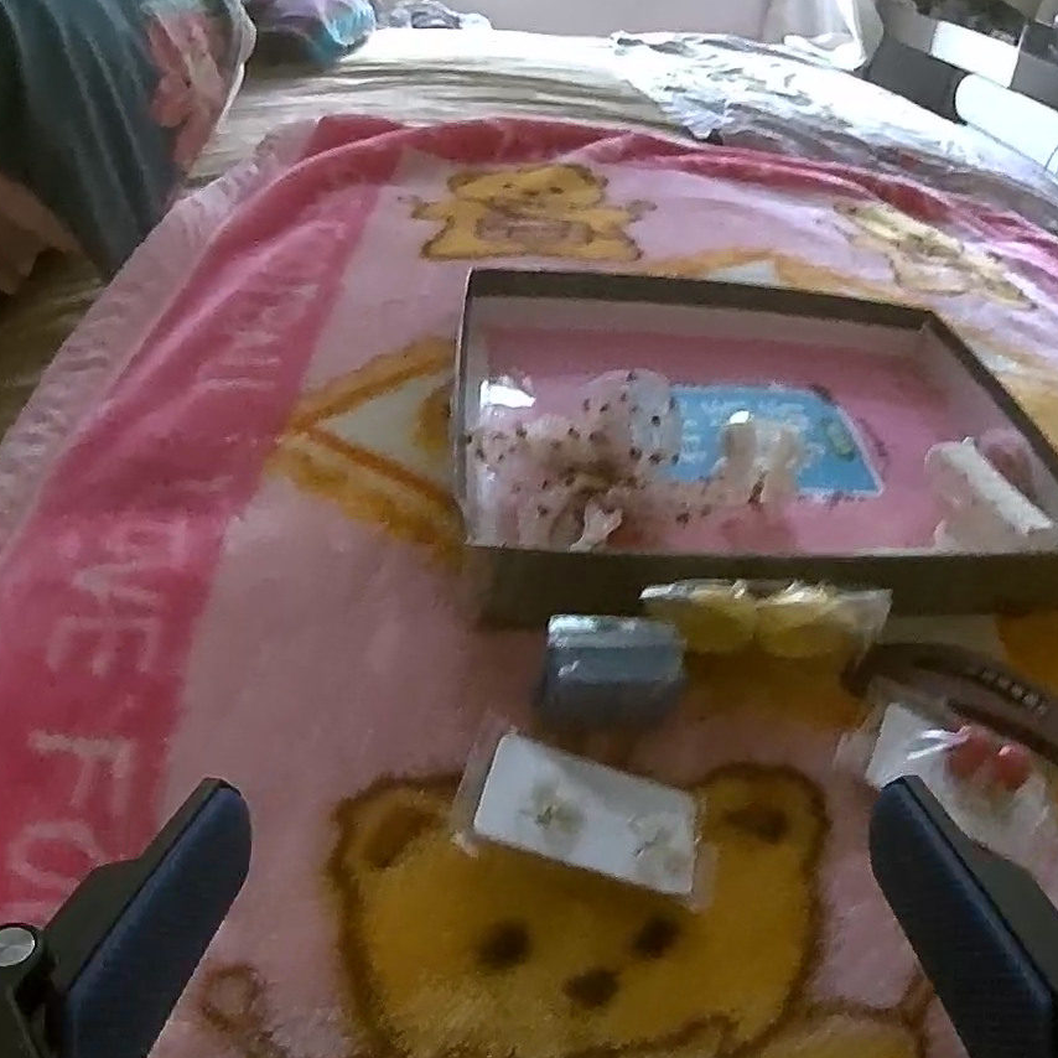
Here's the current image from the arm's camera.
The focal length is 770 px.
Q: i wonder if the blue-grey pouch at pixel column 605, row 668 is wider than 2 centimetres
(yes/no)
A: yes
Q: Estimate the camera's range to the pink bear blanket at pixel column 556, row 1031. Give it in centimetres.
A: 17.8 centimetres
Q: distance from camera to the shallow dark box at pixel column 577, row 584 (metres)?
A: 0.261 metres
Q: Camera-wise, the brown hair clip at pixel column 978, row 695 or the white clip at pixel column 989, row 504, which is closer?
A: the brown hair clip
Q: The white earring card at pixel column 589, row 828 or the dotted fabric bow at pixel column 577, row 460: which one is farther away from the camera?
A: the dotted fabric bow
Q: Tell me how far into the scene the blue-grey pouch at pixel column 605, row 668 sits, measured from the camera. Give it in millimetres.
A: 230 millimetres
